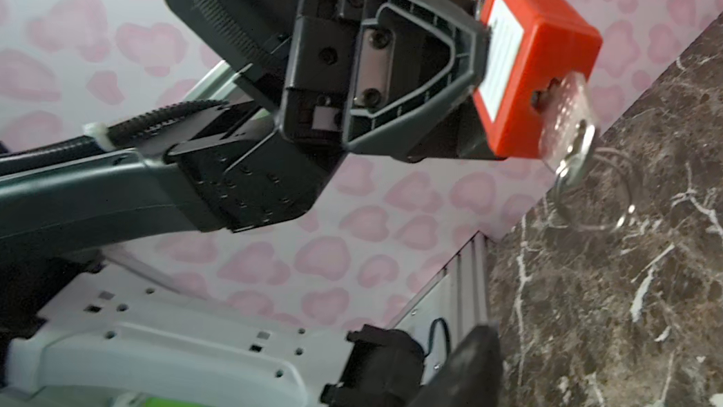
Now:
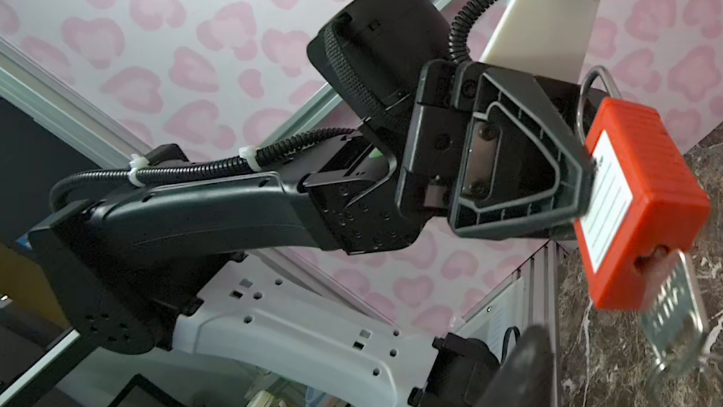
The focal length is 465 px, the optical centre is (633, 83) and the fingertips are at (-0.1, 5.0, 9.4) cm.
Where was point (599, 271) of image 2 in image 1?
[496, 119]
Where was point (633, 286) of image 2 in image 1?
[532, 126]
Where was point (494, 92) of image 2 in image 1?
out of view
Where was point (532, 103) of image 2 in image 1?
out of view
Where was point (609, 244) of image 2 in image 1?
[504, 87]
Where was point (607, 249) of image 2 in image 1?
[503, 93]
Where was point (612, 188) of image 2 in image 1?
[506, 38]
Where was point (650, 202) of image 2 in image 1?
[540, 27]
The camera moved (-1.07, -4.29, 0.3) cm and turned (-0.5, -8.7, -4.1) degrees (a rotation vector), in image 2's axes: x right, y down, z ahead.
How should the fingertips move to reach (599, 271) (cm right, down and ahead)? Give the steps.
Match in image 1: (496, 119)
Lens distortion: small
Corrected for the turn = (496, 119) rotated by (0.5, 8.7, 4.1) degrees = (568, 107)
Disparity in y = 107 − 271 = -164 px
Pixels from centre = 107 − 83 = 24 px
Depth = (focal length × move down − pixels from centre × move ahead) / disparity = (465 × (-4.29) − 24 × 0.3) / (-164) = (-1994.85 − 7.2) / (-164) = -2002.05 / (-164) = 12.2 cm
Right of the camera ≈ -0.9 cm
Down from the camera ≈ 4.6 cm
From the fingertips = (right, down, depth) − fingertips = (-0.9, 4.6, 12.2) − (-0.1, 5.0, 9.4) = (-0.8, -0.4, 2.8) cm
Would the fingertips close on that exact spot? no
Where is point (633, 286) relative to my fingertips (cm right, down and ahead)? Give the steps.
Match in image 1: (532, 126)
Lens distortion: small
Corrected for the turn = (532, 126) rotated by (0.5, 8.7, 4.1) degrees = (602, 116)
Disparity in y = 116 − 286 = -170 px
Pixels from centre = 116 − 83 = 33 px
Depth = (focal length × move down − pixels from centre × move ahead) / disparity = (465 × (-4.29) − 33 × 0.3) / (-170) = (-1994.85 − 9.9) / (-170) = -2004.75 / (-170) = 11.8 cm
Right of the camera ≈ 0.0 cm
Down from the camera ≈ 4.8 cm
From the fingertips = (right, down, depth) − fingertips = (0.0, 4.8, 11.8) − (-0.1, 5.0, 9.4) = (0.1, -0.2, 2.4) cm
Would the fingertips close on that exact spot? no
